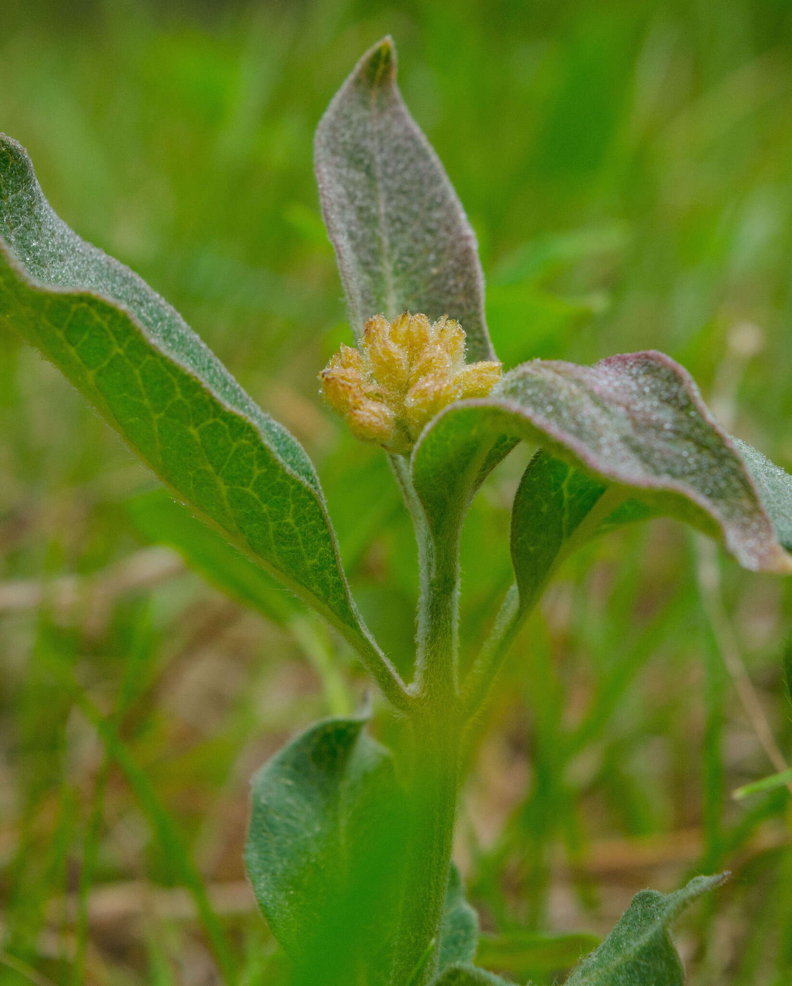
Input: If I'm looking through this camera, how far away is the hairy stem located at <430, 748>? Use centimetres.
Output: 13 centimetres
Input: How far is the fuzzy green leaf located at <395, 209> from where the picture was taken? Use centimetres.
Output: 16 centimetres
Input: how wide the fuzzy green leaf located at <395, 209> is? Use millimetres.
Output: 14 millimetres
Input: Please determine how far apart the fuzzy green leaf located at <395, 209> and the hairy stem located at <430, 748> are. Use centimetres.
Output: 6 centimetres
